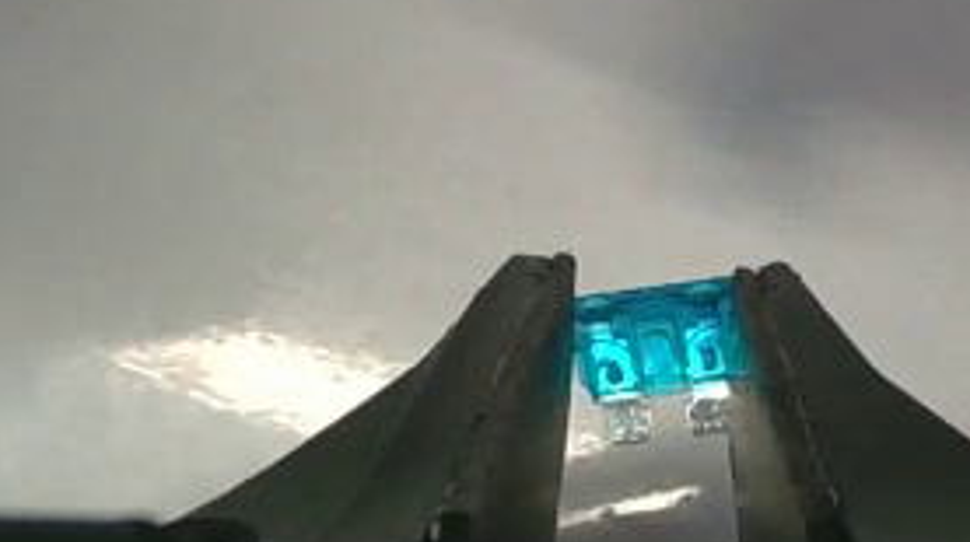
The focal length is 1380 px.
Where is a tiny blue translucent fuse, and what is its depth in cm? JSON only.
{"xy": [660, 340], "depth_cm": 14.7}
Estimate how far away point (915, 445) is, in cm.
9.3
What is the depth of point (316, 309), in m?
0.189
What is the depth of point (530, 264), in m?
0.141
